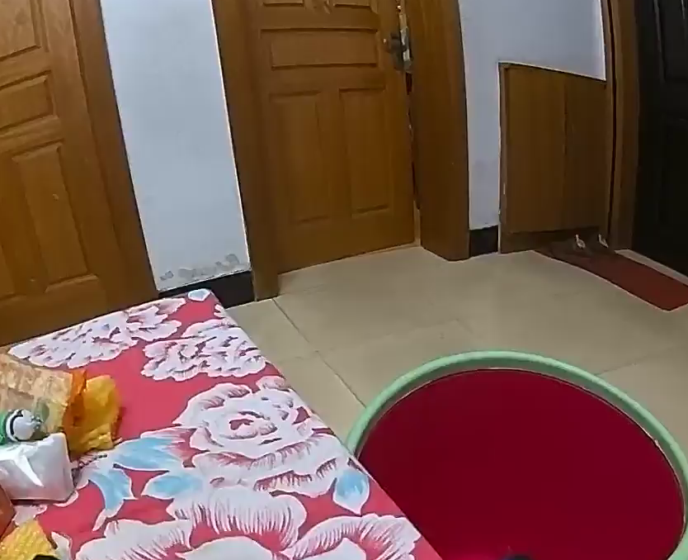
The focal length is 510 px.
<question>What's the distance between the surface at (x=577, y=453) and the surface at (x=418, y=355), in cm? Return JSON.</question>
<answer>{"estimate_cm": 111.2}</answer>
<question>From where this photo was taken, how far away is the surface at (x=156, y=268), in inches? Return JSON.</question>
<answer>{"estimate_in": 68.4}</answer>
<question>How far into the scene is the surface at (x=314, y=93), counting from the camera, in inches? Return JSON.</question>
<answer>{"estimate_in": 80.2}</answer>
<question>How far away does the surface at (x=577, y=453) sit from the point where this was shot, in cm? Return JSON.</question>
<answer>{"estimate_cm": 37.5}</answer>
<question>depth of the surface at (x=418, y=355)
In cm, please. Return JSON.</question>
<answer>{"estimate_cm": 148.3}</answer>
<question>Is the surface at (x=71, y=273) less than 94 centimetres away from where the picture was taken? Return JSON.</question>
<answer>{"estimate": false}</answer>
